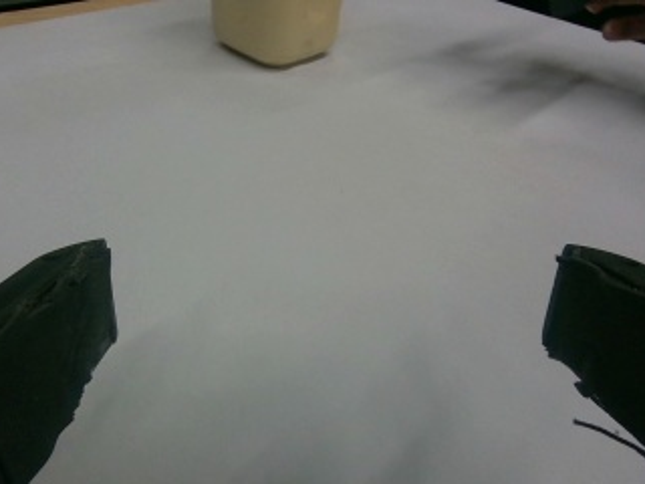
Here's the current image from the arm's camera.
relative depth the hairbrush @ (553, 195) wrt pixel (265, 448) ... hairbrush not visible
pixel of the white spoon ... white spoon not visible
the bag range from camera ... not in this picture
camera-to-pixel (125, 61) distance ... 31.7 centimetres
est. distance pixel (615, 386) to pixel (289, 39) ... 31.0 centimetres
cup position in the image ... (273, 31)
